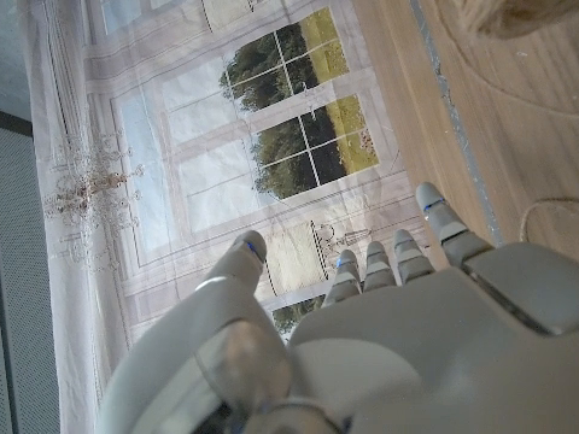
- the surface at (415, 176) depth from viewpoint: 0.444 m
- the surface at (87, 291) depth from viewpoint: 0.648 m
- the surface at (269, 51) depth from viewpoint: 0.611 m
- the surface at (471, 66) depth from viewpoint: 0.195 m
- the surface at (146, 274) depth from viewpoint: 0.622 m
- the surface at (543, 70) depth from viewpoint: 0.130 m
